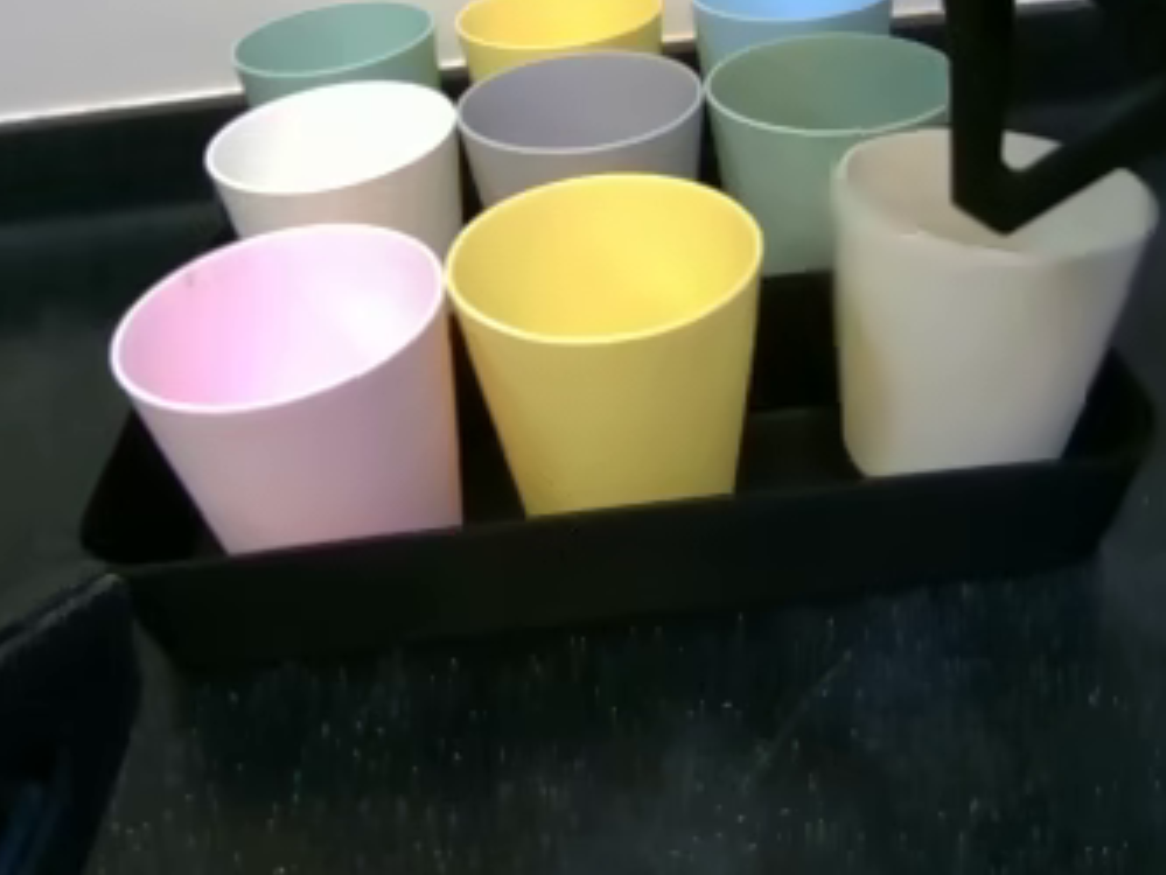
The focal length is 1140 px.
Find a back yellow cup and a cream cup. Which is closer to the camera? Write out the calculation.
Back yellow cup: at (561, 19), depth ~ 42.7 cm
Cream cup: at (989, 341), depth ~ 24.6 cm
Depths: 24.6 < 42.7
Closer to the camera: cream cup
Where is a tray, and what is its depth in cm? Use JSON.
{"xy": [565, 565], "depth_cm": 25.9}
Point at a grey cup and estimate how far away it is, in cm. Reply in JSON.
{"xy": [579, 120], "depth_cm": 36.3}
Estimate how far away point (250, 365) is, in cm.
27.8
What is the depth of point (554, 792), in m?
0.24
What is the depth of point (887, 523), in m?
0.26
